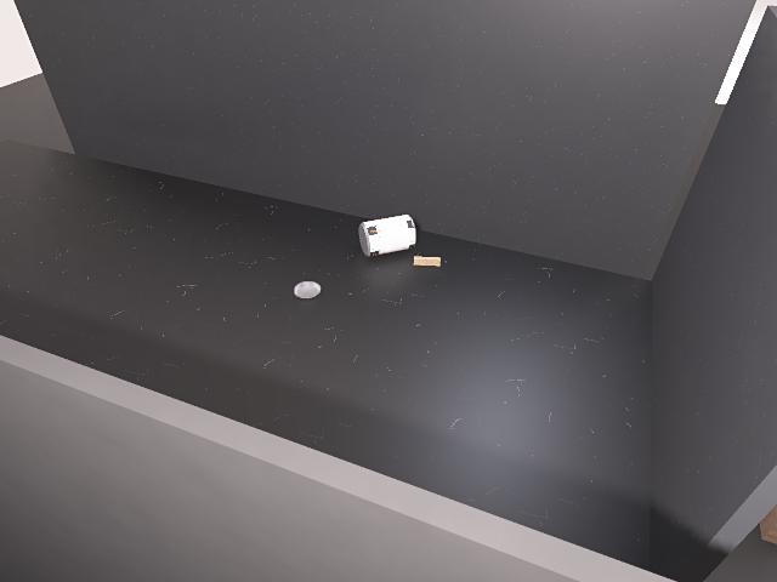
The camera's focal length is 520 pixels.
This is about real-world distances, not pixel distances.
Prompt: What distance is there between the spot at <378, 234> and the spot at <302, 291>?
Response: 0.20 m

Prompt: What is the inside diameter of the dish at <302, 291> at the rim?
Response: 0.05 m

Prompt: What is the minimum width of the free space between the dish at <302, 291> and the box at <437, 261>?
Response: 0.21 m

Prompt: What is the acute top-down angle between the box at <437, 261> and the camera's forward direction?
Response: 87 degrees

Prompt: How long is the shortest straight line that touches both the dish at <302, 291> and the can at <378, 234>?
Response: 0.13 m

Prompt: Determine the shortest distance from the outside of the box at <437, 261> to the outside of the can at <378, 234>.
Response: 0.03 m

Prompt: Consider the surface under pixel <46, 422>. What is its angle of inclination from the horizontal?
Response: 90 degrees

